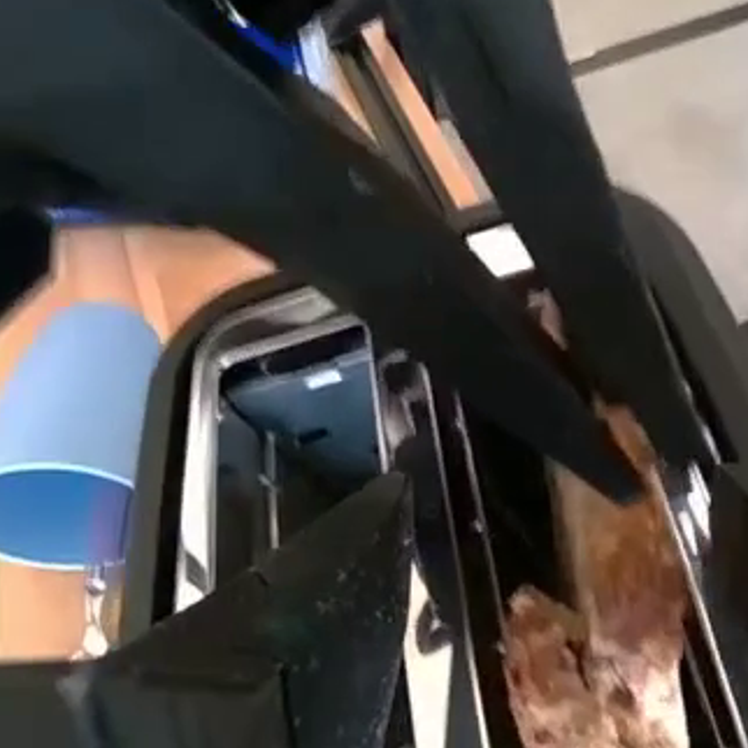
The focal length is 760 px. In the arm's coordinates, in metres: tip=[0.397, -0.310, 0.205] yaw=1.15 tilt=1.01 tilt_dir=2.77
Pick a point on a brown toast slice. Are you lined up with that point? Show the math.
Brown toast slice: pixel (591, 612)
Going straight down, the gripper lands at: (548, 515)
Gap right in the image ≈ 0.006 m
Gap up in the image ≈ -0.011 m
Image right, in the arm's axes = (cos(yaw), sin(yaw)) = (cos(1.15), sin(1.15)) = (0.408, 0.913)
Image up, in the arm's axes = (-sin(yaw), cos(yaw)) = (-0.913, 0.408)
Move = gap right · image right + gap up · image up = 0.006 · (0.408, 0.913) + (-0.011) · (-0.913, 0.408) = (0.012, 0.001) m
New position = tip + move = (0.397, -0.310) + (0.012, 0.001) = (0.409, -0.309) m
Length of the move = √(0.012² + 0.001²) = 0.012 m
Lined up (within 0.02 m)? 0.012 < 0.02, so yes
